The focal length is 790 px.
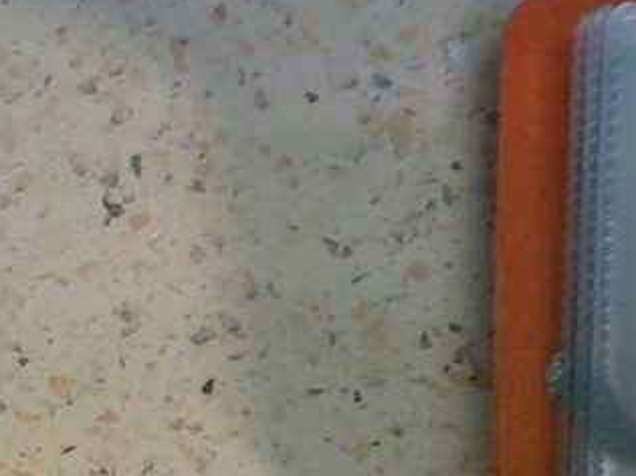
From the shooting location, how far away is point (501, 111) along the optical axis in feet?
0.353

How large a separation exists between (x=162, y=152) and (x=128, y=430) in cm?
3.8

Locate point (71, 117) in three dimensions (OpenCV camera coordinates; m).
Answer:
(-0.034, -0.016, 0.104)

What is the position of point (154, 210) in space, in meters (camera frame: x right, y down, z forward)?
(-0.022, -0.004, 0.107)

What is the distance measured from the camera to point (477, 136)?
11.2 cm

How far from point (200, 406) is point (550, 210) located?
0.054 m

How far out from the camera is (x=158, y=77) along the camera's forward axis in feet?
0.346

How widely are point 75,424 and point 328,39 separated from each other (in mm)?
63

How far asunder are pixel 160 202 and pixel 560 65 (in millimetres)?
57

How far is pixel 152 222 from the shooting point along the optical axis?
0.107 metres

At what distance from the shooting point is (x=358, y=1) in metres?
0.108

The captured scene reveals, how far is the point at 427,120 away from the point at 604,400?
4.3 centimetres

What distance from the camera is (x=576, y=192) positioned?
103 mm

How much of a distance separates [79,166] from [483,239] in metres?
0.057

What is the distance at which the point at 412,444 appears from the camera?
11.4 cm

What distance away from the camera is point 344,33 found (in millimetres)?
108

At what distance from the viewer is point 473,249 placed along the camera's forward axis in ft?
0.371

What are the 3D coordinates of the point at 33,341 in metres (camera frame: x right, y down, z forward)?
(-0.039, 0.014, 0.106)
